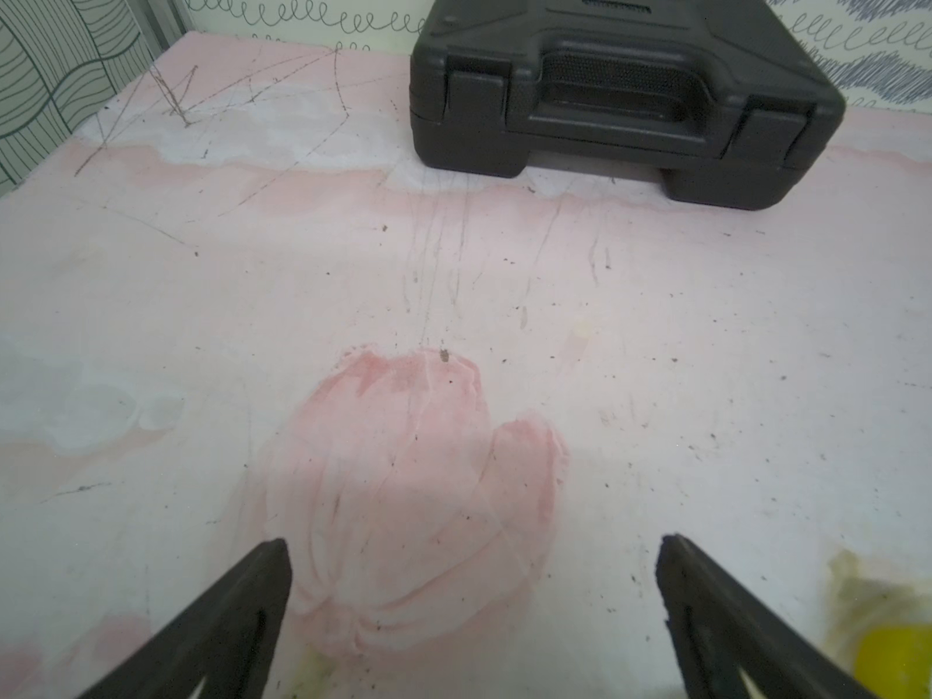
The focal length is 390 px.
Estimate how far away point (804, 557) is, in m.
0.141
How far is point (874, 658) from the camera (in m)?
0.123
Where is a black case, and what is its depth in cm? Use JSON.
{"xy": [680, 85], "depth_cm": 22.6}
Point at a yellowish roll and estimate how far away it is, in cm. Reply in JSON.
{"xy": [906, 656], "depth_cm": 11.7}
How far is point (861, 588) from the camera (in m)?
0.137
